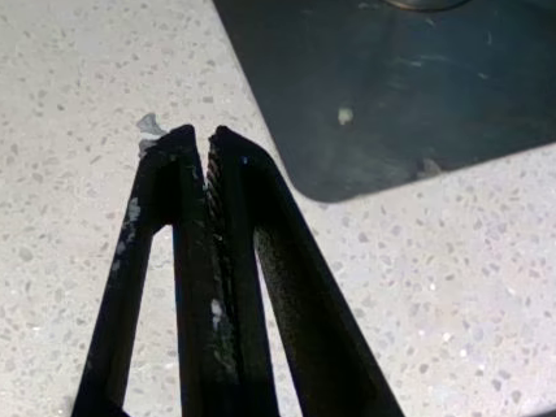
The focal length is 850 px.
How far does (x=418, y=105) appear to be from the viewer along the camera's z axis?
23.00 inches

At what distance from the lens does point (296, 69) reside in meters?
0.583

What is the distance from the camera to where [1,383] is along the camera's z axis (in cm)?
28.9

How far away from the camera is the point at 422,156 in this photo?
1.854ft

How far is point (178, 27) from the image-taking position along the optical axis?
1.222 feet

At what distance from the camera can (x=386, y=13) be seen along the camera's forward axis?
62.1 centimetres

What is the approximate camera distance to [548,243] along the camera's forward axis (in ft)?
1.081

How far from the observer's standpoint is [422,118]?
58.0 centimetres
